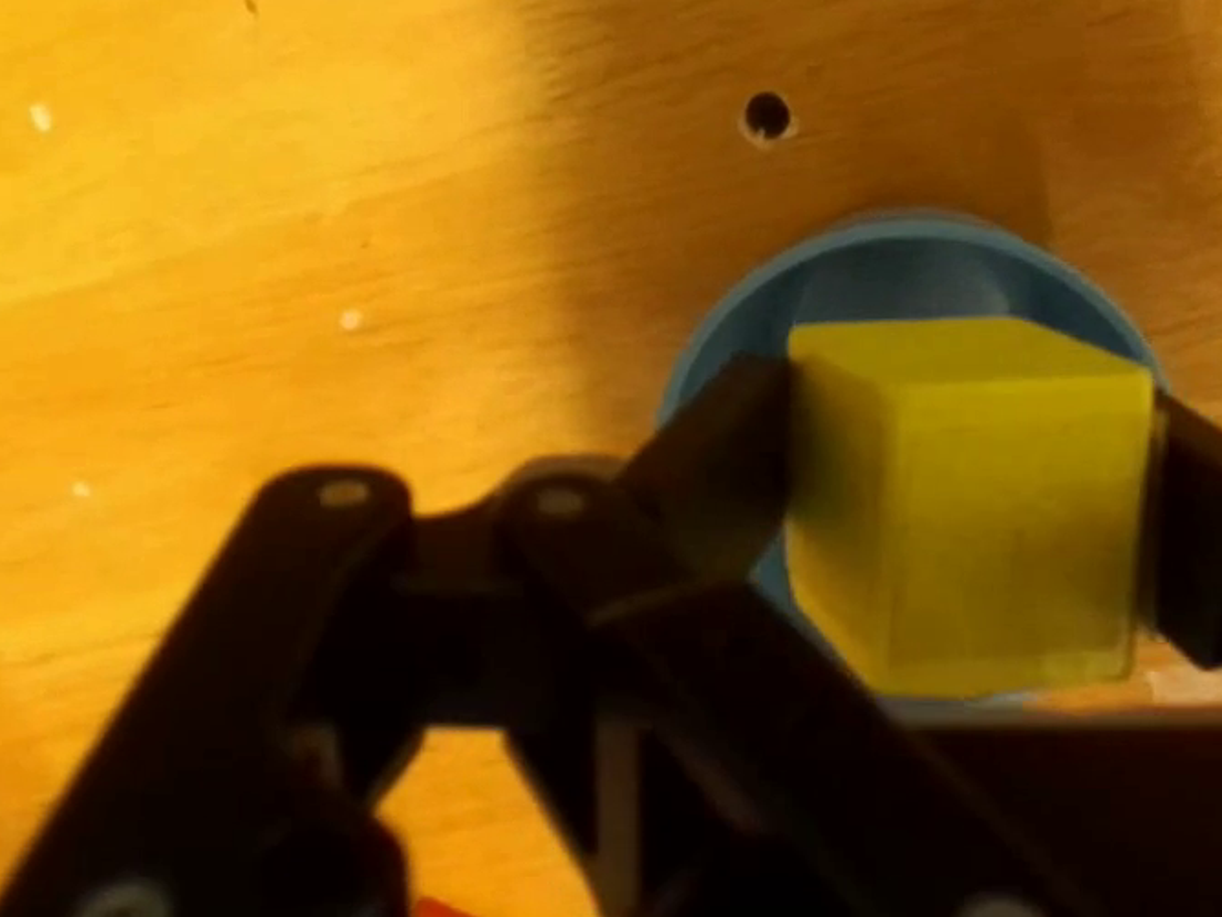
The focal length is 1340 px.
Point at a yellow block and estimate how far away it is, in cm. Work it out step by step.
Location: (968, 418)
Endpoints: (793, 504), (1140, 511)
Span in pixels = sqrt((1140 - 793)^2 + (511 - 504)^2) = 347 px
True span: about 4.0 cm
Depth = focal length * true span / span in pixels = 1340 * 4.0 / 347 = 15.4 cm
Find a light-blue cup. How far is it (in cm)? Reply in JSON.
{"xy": [911, 262], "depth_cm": 25.6}
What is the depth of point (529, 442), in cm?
30.1
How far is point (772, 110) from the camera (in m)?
0.277
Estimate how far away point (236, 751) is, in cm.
8.9
